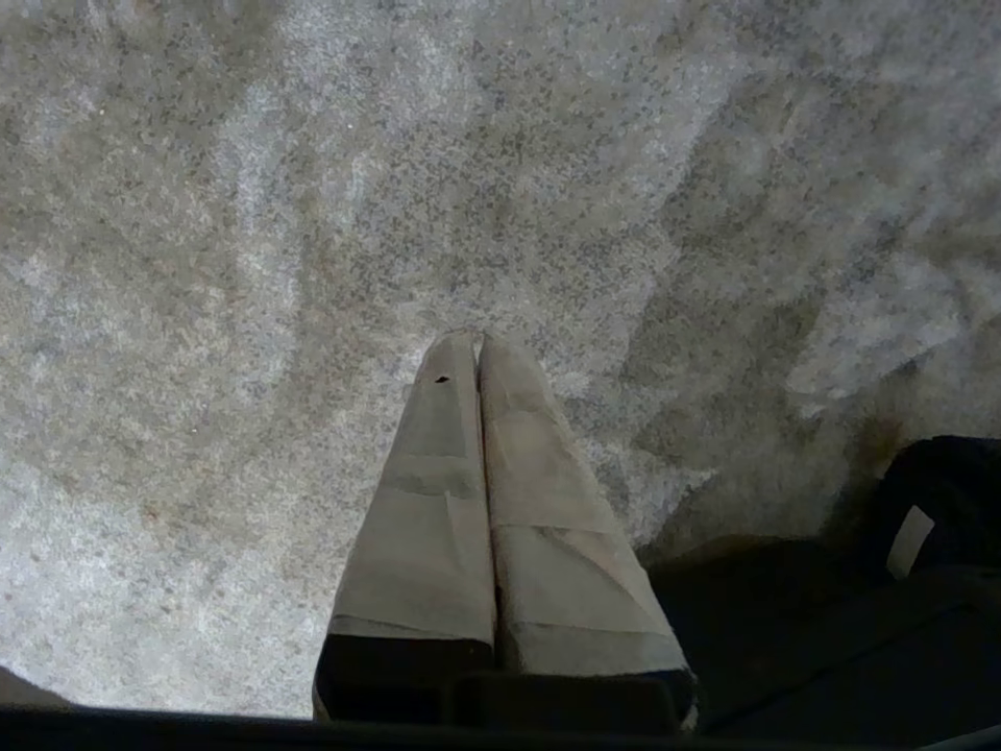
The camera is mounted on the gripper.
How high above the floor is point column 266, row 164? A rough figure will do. Its height is 0 cm.
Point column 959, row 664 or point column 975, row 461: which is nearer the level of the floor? It's point column 975, row 461.
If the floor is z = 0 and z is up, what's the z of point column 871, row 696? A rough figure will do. Its height is 21 cm.
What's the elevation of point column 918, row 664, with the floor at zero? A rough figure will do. It's 20 cm up.
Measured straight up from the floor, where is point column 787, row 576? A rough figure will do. Its height is 3 cm.
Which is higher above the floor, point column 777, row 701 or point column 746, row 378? It's point column 777, row 701.
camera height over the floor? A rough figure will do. It's 41 cm up.
